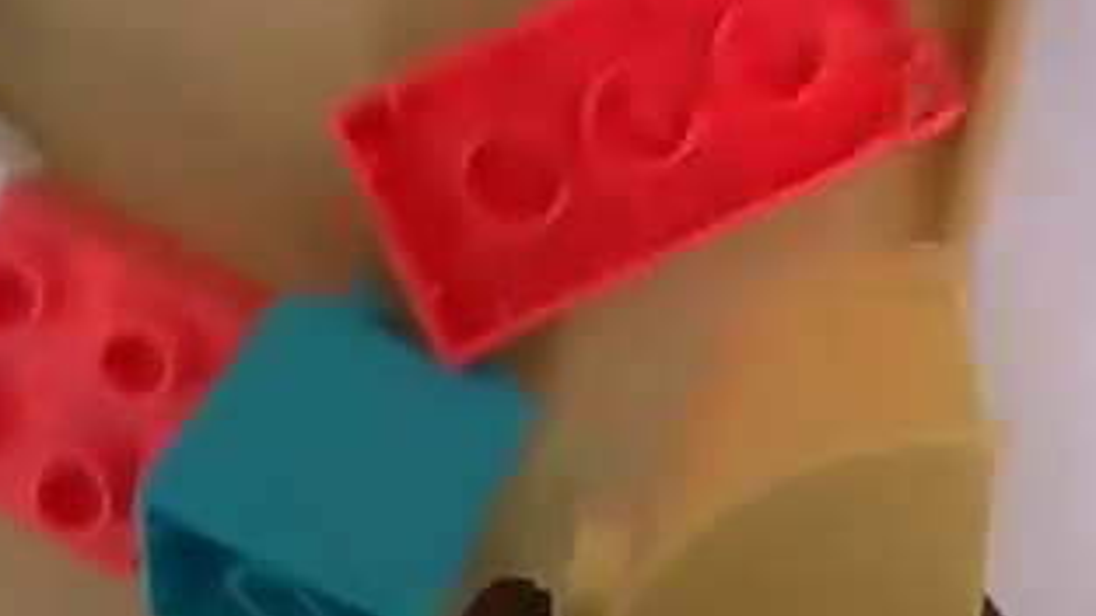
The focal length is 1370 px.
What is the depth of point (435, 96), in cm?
15.5
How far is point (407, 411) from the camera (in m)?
0.15
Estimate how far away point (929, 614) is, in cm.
6.9
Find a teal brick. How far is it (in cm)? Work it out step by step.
Location: (316, 505)
Opposite edges: (190, 421), (465, 568)
Size in pixels = √((465 − 190)² + (568 − 421)²) = 312 px
Physical size ≈ 3.2 cm
Distance = focal length × physical size ÷ size in pixels = 1370 × 3.2 ÷ 312 = 14.1 cm
